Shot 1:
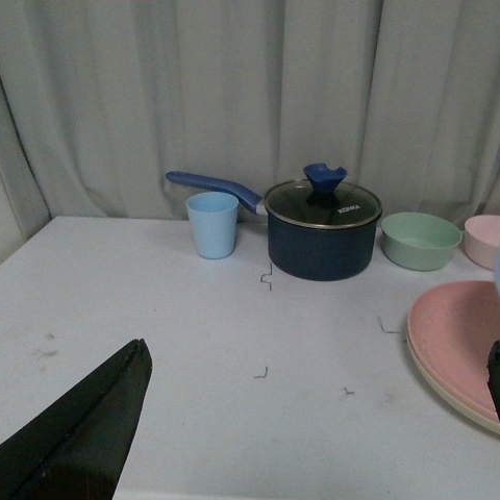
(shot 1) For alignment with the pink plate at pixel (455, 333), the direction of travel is right.
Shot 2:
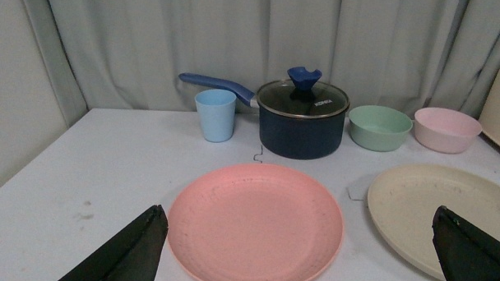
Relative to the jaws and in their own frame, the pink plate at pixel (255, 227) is two centimetres to the left, twenty-six centimetres down and twenty-five centimetres forward.
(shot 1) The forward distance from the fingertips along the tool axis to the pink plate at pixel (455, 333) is twenty-nine centimetres.
